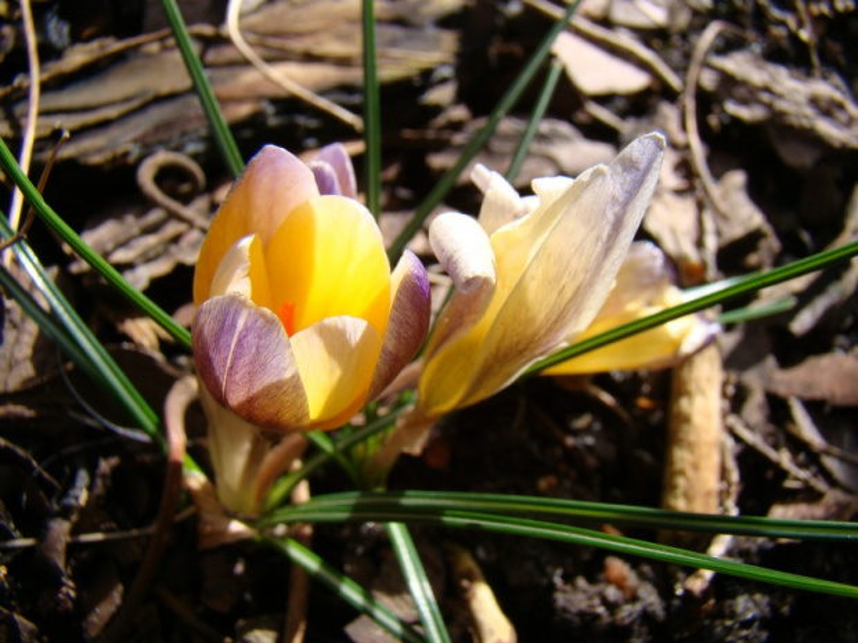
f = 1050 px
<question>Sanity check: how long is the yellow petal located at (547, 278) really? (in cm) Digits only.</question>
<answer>4.5</answer>
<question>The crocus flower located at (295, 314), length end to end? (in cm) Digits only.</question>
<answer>4.8</answer>
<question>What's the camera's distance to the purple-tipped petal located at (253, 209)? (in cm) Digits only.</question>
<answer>13.8</answer>
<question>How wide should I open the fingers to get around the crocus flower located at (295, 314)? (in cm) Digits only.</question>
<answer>3.0</answer>
